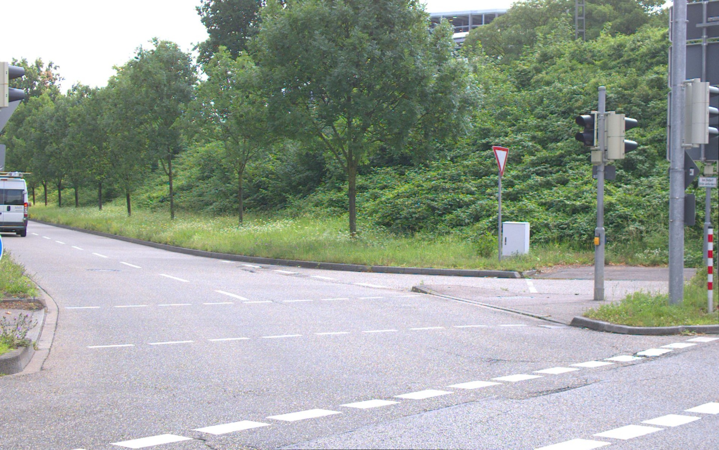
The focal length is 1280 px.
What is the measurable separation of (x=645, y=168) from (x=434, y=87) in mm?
6715

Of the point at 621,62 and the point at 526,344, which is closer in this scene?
the point at 526,344

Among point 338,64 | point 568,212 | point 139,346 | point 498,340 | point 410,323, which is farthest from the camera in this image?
point 338,64

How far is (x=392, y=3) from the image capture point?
124 ft

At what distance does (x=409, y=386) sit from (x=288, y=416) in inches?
71.4

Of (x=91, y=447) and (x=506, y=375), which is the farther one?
(x=506, y=375)

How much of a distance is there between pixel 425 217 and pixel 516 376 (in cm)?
2827

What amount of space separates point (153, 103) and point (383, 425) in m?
58.3

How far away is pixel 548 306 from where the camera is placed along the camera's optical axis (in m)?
19.7

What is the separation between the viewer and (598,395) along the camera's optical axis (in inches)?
417

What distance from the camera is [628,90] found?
4124 centimetres

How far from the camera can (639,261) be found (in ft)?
106

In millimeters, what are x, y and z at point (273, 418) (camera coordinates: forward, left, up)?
(9260, 602, -1418)

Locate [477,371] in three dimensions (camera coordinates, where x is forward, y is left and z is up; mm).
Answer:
(11937, -1120, -1398)

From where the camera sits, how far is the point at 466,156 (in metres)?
46.3

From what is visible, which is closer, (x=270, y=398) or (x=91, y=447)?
(x=91, y=447)

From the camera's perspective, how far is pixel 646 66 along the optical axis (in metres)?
43.9

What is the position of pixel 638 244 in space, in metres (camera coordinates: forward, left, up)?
(33.36, -7.32, -0.63)

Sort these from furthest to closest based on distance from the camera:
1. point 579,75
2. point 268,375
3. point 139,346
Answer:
1. point 579,75
2. point 139,346
3. point 268,375

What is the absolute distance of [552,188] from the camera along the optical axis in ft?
126

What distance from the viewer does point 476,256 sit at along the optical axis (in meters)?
32.2

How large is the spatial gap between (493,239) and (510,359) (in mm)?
20727

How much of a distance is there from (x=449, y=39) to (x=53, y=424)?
100 ft
